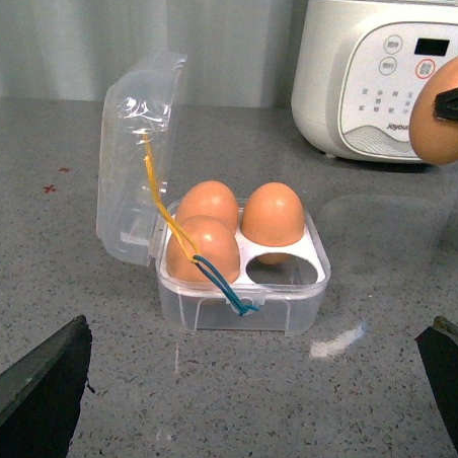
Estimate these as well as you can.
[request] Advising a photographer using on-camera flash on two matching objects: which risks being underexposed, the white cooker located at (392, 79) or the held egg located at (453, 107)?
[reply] the white cooker
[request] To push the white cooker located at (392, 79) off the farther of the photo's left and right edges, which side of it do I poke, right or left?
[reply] right
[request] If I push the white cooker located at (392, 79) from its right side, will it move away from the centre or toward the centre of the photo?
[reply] toward the centre
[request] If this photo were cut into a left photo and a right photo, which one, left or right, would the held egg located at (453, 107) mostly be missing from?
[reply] left
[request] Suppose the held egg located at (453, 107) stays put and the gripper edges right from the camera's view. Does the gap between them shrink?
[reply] yes
